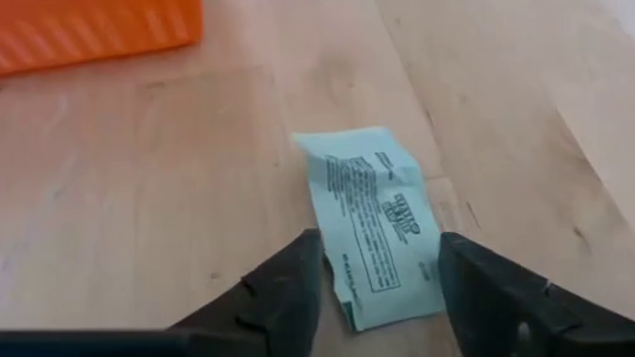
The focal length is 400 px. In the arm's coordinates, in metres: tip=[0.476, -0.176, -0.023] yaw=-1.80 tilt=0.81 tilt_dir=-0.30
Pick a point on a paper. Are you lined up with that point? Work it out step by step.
Paper: at (380, 231)
Where the gripper would land if lowered straight down: (374, 255)
Error right in the image ≈ 0.002 m
Error up in the image ≈ 0.007 m
Image right, in the arm's axes = (cos(yaw), sin(yaw)) = (cos(-1.80), sin(-1.80)) = (-0.227, -0.974)
Image up, in the arm's axes = (-sin(yaw), cos(yaw)) = (0.974, -0.227)
Move = error right × image right + error up × image up = 0.002 × (-0.227, -0.974) + 0.007 × (0.974, -0.227) = (0.006, -0.004) m
Goal = tip + move = (0.476, -0.176) + (0.006, -0.004) = (0.482, -0.180) m
Distance to move = √(0.006² + (-0.004)²) = 0.007 m
Lined up (within 0.02 m)? 0.007 < 0.02, so yes
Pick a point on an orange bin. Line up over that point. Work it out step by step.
Orange bin: at (44, 10)
Where the gripper would land if lowered straight down: (374, 255)
Error right in the image ≈ -0.111 m
Error up in the image ≈ 0.078 m
Image right, in the arm's axes = (cos(yaw), sin(yaw)) = (cos(-1.80), sin(-1.80)) = (-0.227, -0.974)
Image up, in the arm's axes = (-sin(yaw), cos(yaw)) = (0.974, -0.227)
Move = error right × image right + error up × image up = -0.111 × (-0.227, -0.974) + 0.078 × (0.974, -0.227) = (0.101, 0.090) m
Goal = tip + move = (0.476, -0.176) + (0.101, 0.090) = (0.577, -0.086) m
Distance to move = √(0.101² + 0.090²) = 0.135 m
Lined up before moving (within 0.02 m)? 0.135 ≥ 0.02, so no
